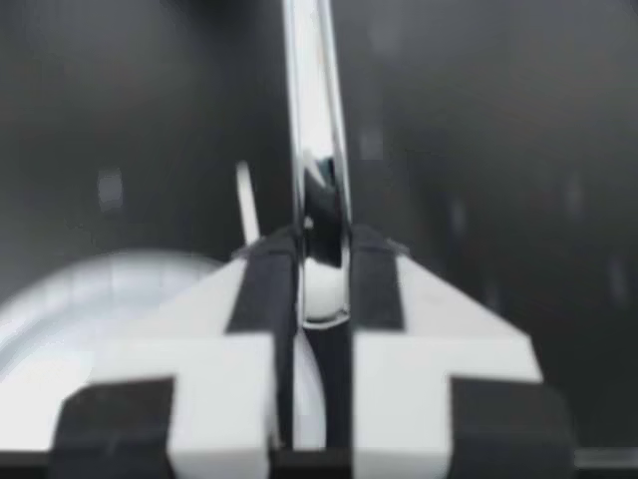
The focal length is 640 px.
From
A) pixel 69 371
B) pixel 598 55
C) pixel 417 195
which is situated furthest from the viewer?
pixel 598 55

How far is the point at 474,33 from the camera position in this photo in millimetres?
574

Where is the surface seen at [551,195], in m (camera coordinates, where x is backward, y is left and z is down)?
(-0.478, -0.177, -0.040)

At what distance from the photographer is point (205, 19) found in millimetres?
604

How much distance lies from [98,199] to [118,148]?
0.052 m

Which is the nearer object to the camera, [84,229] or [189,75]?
[84,229]

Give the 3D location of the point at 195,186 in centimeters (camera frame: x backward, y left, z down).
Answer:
(-50.1, 9.5, -4.9)

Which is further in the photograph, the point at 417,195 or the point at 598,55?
the point at 598,55

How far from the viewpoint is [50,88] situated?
567 mm

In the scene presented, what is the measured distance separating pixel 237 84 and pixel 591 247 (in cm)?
31.9

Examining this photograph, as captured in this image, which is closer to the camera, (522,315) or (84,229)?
(522,315)

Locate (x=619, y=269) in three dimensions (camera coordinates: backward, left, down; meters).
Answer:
(-0.443, -0.212, 0.015)

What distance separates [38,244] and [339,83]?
0.913 ft

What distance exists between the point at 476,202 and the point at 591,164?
9.8 centimetres

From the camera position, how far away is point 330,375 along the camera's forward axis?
0.419 m

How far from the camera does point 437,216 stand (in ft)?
1.553

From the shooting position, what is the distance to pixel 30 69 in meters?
0.582

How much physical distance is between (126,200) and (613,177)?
0.376 metres

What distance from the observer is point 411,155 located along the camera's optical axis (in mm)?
504

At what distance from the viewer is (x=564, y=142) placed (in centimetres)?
50.2

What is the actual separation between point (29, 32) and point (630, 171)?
551 mm

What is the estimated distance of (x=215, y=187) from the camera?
0.500 m

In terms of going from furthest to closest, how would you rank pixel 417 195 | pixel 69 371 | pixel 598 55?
pixel 598 55
pixel 417 195
pixel 69 371
